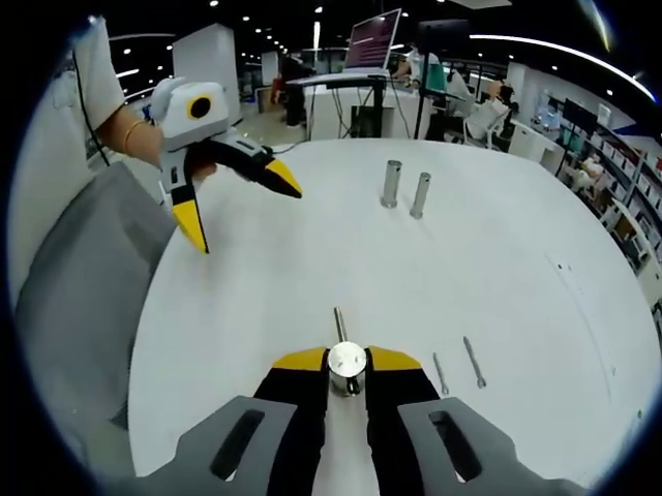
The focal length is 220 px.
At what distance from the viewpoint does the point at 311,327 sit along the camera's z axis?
0.18 m

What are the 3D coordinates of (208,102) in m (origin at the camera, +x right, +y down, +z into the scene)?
(-0.128, -0.143, 0.144)

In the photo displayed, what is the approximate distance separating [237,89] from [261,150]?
478.8 cm

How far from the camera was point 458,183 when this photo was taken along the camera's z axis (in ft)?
1.19

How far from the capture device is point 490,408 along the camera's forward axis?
0.12m

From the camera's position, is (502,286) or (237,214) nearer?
(502,286)

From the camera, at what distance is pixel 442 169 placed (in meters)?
0.40

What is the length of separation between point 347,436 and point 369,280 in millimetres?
144

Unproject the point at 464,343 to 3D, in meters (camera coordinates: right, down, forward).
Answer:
(0.110, 0.082, 0.162)

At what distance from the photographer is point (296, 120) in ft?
10.07

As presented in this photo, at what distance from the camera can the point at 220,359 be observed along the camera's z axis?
150 millimetres

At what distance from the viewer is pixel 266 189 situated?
0.33 meters

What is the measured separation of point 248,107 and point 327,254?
5.78m

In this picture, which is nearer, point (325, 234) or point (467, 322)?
point (467, 322)

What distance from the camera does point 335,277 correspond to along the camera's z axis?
0.21 metres

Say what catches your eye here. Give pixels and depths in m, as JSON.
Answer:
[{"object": "cotter pin", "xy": [337, 317], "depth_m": 0.180}]

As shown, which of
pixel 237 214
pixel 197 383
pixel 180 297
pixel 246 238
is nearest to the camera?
pixel 197 383
